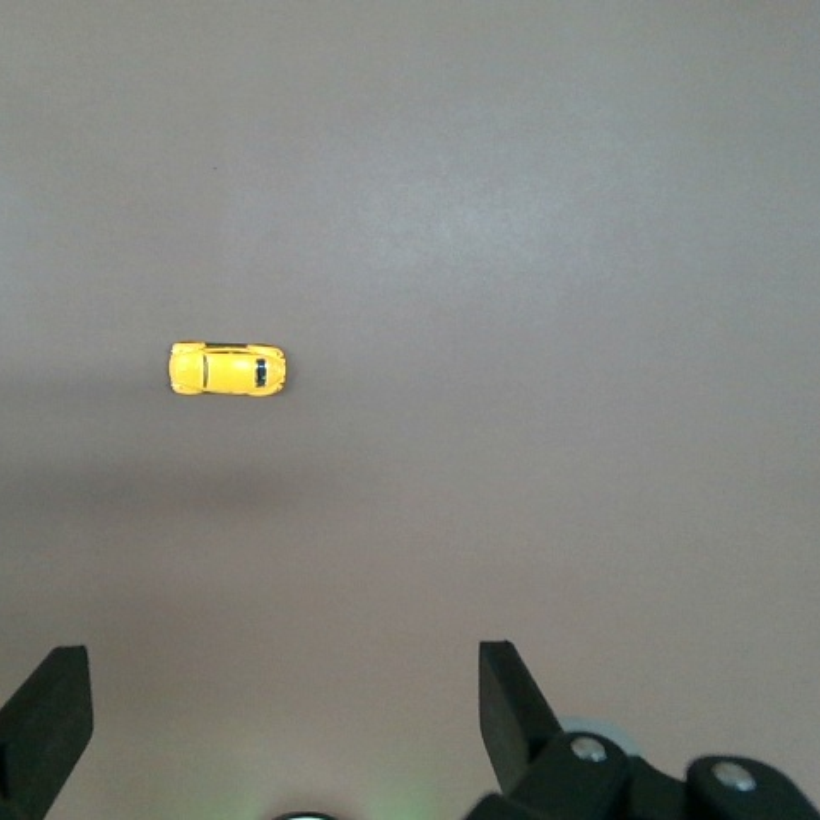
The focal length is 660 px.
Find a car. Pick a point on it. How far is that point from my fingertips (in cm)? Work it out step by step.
Where the fingertips would meet: pixel (286, 653), depth ~ 16.4 cm
Car: pixel (228, 369), depth ~ 57.5 cm
Ahead = object depth - fingertip depth = 57.5 - 16.4 = 41.1 cm
Right of the fingertips ~ -7.8 cm
Down from the fingertips ~ -9.7 cm
Straight-line distance = sqrt(ahead**2 + right**2 + down**2) = sqrt(41.1**2 + (-7.8)**2 + (-9.7)**2) = 42.9 cm
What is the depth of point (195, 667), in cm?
68.0
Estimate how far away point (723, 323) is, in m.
0.596
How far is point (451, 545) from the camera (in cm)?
64.6
